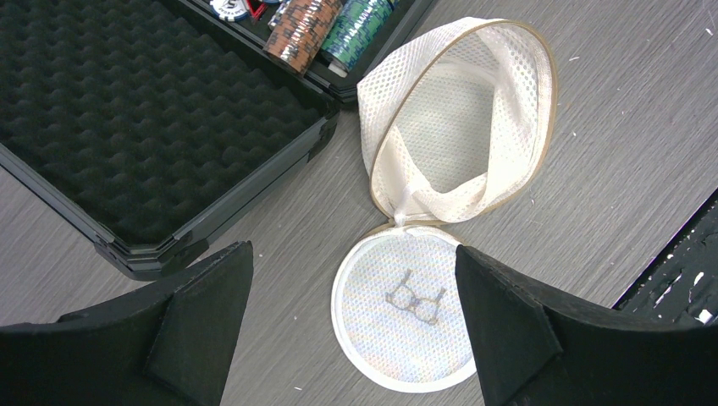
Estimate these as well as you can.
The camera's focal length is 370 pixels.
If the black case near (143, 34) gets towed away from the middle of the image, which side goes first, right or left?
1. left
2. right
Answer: 1
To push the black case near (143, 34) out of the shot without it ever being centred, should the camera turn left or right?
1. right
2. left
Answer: 1
